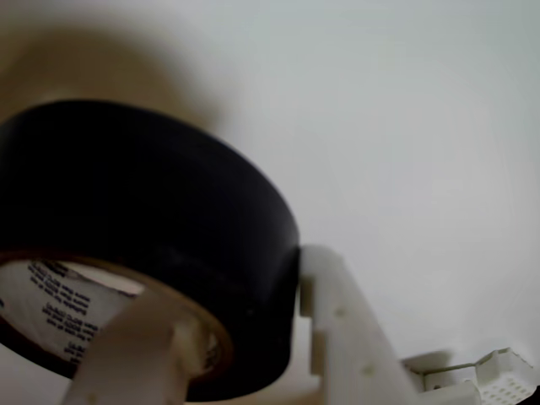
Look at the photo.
- farthest of the point at (304, 56) and the point at (411, 266): the point at (411, 266)
- the point at (172, 90) camera distance: 11.9 centimetres
- the point at (157, 91) vs the point at (124, 20) farther: the point at (157, 91)
- the point at (114, 13) depth (from camera): 9.7 centimetres
- the point at (429, 264) depth estimate: 18.2 centimetres
- dist the point at (114, 13) to the point at (304, 56): 9.3 centimetres
